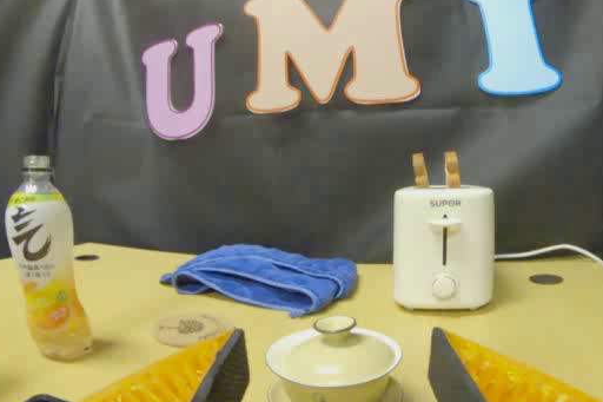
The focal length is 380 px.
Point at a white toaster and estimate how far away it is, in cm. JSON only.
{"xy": [443, 245], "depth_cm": 45.2}
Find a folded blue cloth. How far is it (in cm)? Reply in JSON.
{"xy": [265, 277], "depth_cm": 50.5}
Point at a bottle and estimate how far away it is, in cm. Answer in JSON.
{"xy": [46, 258], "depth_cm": 24.9}
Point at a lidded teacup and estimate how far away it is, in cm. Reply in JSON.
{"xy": [333, 371], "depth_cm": 20.8}
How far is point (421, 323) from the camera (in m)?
0.426
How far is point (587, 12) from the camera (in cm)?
65.3
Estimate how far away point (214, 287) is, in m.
0.505
